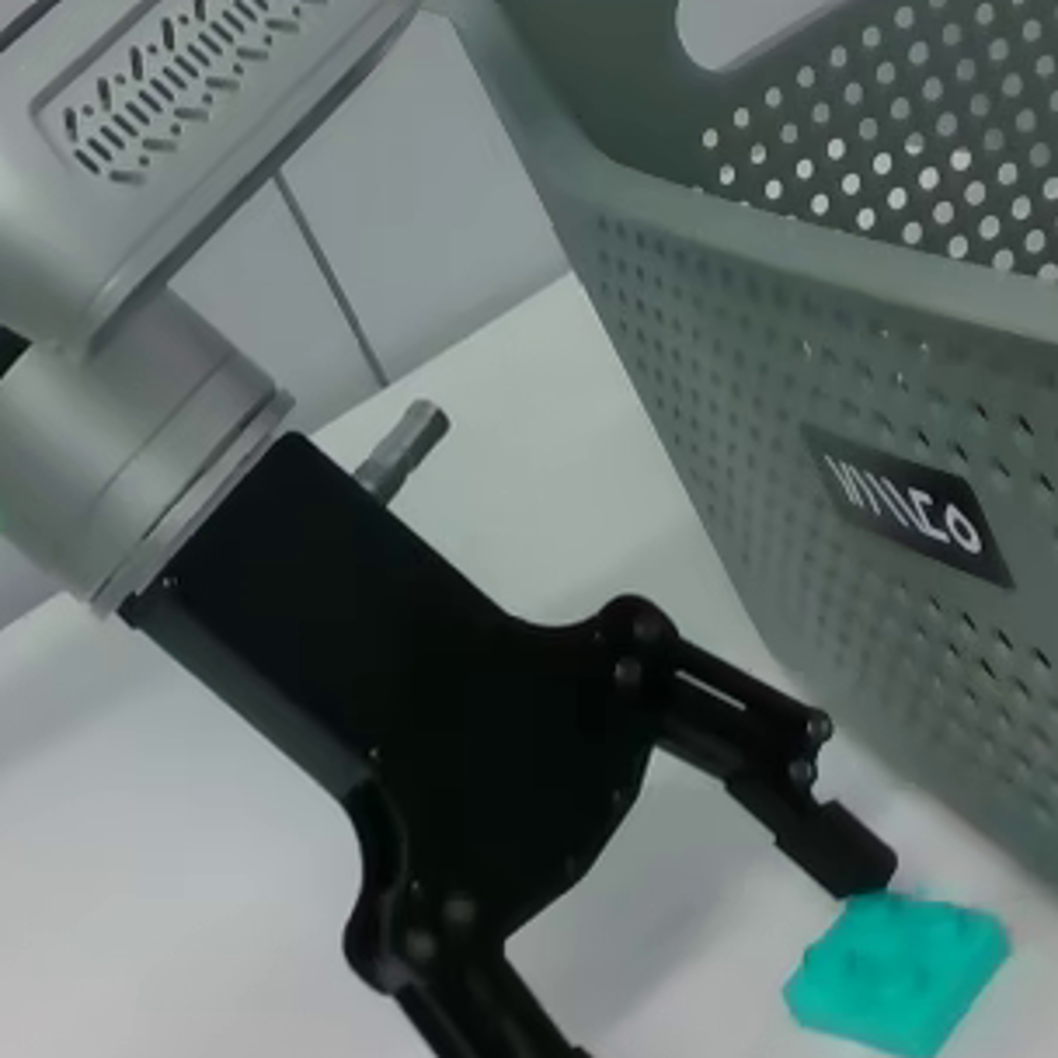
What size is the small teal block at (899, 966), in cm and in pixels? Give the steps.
True size: about 3.2 cm
Opposite edges: (846, 1039), (945, 905)
Apparent size = sqrt((945 - 846)^2 + (1039 - 905)^2) = 167 px
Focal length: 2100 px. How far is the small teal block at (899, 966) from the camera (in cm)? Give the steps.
Depth = focal length * true size / apparent size = 2100 * 3.2 / 167 = 40.2 cm
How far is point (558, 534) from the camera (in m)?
0.628
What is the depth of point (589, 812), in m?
0.384
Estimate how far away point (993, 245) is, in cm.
54.8
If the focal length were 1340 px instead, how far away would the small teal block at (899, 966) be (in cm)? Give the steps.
Depth = focal length * true size / apparent size = 1340 * 3.2 / 167 = 25.7 cm
